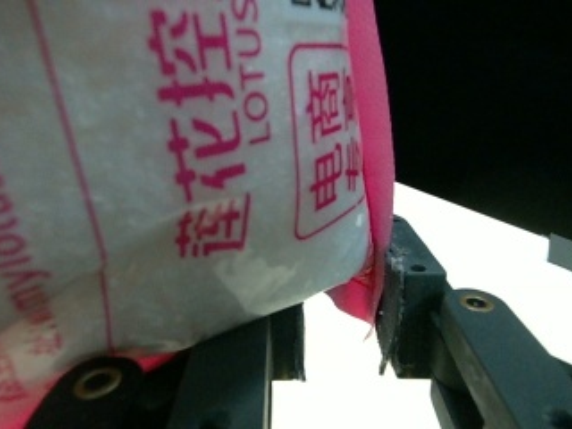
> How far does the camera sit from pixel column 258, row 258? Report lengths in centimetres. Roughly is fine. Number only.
6
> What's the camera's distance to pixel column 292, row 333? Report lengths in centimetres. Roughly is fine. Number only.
8
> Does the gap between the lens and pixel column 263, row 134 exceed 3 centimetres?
Yep
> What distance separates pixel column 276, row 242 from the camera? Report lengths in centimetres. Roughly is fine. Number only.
6
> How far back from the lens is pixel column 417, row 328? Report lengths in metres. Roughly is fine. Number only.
0.08
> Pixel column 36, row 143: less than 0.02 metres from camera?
Nope
